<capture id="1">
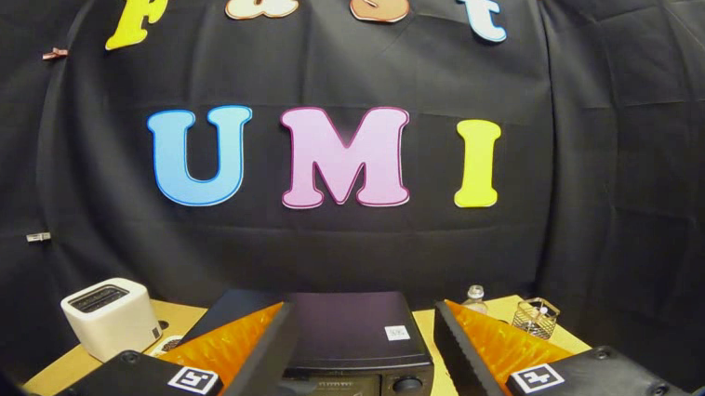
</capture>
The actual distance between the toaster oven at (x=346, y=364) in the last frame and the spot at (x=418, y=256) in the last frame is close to 632 millimeters.
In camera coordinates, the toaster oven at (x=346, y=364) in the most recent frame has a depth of 310 millimeters.
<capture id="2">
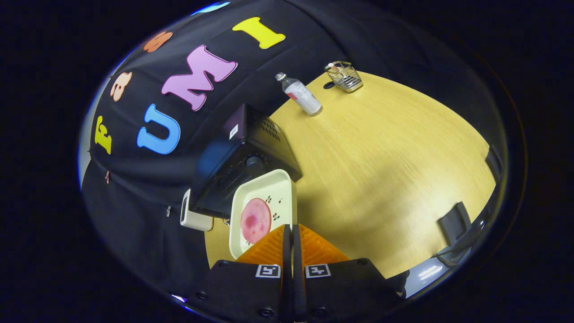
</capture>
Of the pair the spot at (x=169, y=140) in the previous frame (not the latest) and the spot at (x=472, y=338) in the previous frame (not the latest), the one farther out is the spot at (x=169, y=140) in the previous frame (not the latest).
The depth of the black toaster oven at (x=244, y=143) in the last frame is 253 millimeters.
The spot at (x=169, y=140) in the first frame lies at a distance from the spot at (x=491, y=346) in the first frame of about 925 millimeters.
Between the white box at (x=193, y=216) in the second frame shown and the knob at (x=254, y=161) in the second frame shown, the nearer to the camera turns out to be the knob.
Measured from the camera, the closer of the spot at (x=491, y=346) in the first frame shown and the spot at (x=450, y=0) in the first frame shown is the spot at (x=491, y=346) in the first frame shown.
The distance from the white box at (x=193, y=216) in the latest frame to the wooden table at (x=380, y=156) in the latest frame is 767 millimeters.
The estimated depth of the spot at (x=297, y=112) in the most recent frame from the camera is 541 millimeters.
